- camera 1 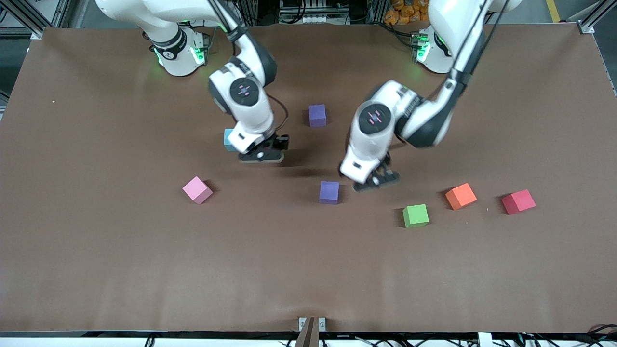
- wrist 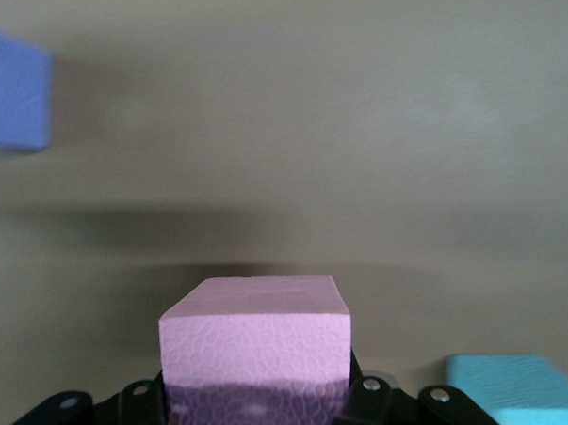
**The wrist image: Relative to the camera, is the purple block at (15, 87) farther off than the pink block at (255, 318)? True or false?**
true

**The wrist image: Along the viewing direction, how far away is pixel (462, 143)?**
230 mm

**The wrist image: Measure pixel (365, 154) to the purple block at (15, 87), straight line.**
209 mm

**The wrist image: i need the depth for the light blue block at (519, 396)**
203 mm

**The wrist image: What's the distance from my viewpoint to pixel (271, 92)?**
231 mm

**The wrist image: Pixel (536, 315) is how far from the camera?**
243 mm

